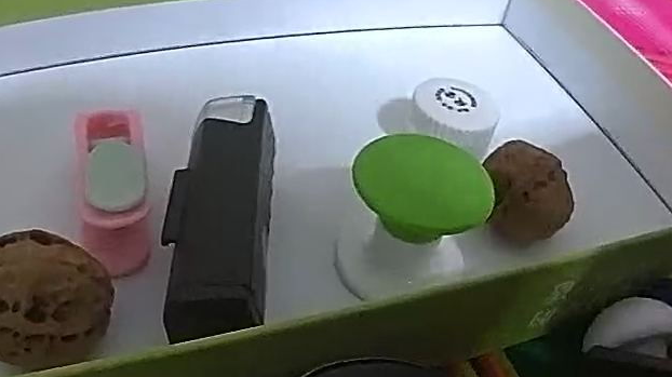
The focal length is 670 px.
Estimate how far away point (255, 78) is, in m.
0.22
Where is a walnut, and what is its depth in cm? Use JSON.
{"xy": [40, 296], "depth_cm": 12.3}
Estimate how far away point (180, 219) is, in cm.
14.1
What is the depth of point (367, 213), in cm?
18.2
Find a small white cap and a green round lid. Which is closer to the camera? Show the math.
Small white cap: pixel (454, 110), depth ≈ 19.4 cm
Green round lid: pixel (425, 189), depth ≈ 15.0 cm
Compare the depths: 15.0 < 19.4
Answer: green round lid
